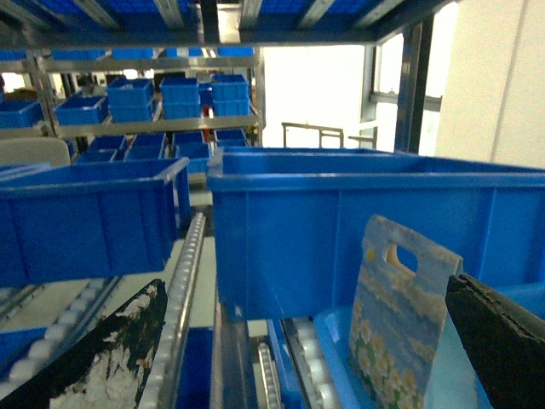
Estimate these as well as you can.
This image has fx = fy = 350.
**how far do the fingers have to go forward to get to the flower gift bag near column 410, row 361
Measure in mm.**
84mm

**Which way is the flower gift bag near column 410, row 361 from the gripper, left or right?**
Right

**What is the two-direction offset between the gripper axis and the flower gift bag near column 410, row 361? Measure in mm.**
86mm to the right, then 150mm down

